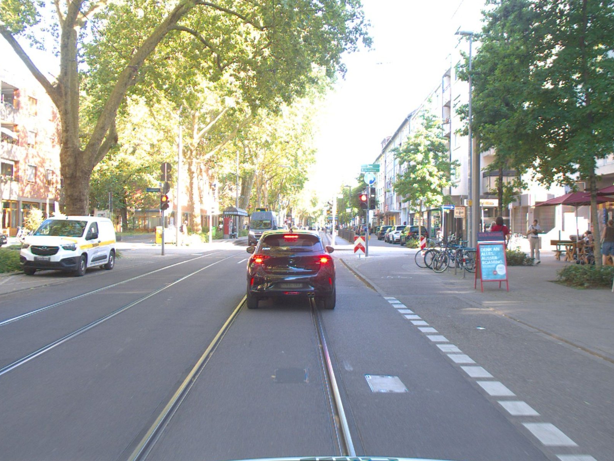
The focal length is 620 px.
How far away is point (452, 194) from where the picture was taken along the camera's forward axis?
53677 millimetres

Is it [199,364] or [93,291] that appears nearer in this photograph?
[199,364]

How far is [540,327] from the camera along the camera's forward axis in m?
9.89

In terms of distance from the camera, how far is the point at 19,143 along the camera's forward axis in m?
54.9

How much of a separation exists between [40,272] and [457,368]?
16.9 metres

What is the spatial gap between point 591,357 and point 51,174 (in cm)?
6178

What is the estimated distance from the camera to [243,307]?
12229mm

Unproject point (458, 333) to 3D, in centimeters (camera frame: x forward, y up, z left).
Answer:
(918, -146, -226)

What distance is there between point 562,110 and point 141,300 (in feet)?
36.9

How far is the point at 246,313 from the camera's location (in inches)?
440

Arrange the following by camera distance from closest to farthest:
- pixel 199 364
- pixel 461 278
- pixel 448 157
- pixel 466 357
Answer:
1. pixel 199 364
2. pixel 466 357
3. pixel 461 278
4. pixel 448 157

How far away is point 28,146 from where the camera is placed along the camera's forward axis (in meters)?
56.4

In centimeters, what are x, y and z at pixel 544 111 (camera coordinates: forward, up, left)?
(1569, 289, -606)

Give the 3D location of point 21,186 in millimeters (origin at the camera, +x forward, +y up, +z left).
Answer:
(55157, 3745, 25233)

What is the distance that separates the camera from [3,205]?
171 ft

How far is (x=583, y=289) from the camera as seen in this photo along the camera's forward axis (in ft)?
47.8

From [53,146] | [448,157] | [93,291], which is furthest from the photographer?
[53,146]

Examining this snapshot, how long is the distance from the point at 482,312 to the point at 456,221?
1627 inches

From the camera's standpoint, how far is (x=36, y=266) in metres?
18.8

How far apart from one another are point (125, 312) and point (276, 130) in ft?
142

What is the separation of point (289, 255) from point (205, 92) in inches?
1285

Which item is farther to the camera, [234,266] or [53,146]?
[53,146]

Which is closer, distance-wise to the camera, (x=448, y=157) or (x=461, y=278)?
(x=461, y=278)
